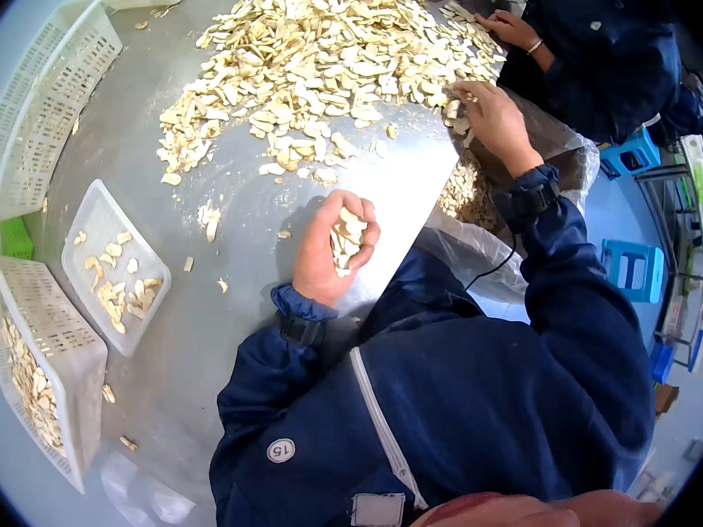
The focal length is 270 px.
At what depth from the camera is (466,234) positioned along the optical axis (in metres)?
0.473

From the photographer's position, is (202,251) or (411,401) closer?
(411,401)

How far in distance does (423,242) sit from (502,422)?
0.414 m

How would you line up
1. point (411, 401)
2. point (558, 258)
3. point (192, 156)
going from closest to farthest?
1. point (411, 401)
2. point (558, 258)
3. point (192, 156)

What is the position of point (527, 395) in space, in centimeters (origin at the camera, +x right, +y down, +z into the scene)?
(12.4, 9.3, 14.3)

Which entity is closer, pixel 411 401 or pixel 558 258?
pixel 411 401

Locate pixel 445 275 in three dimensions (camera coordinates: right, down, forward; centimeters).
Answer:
(18.3, 2.4, 50.2)

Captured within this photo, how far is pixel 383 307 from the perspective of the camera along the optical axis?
0.395 meters

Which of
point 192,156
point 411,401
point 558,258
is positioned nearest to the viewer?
point 411,401

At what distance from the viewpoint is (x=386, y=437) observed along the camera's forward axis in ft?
0.584

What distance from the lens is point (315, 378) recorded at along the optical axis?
27.9cm

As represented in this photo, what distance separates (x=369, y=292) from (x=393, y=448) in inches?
8.94

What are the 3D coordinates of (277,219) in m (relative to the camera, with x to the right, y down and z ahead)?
(-0.100, -0.059, 0.355)

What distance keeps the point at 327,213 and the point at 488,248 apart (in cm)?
34.6

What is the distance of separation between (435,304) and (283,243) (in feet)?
0.709

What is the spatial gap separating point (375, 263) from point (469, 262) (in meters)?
0.241

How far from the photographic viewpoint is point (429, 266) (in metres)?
0.501

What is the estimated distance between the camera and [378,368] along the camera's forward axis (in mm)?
236

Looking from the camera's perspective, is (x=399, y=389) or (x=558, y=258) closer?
(x=399, y=389)

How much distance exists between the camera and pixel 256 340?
321 mm

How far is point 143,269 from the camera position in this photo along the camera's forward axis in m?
0.336

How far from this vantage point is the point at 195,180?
0.339m

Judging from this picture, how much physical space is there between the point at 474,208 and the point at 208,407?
0.906 metres
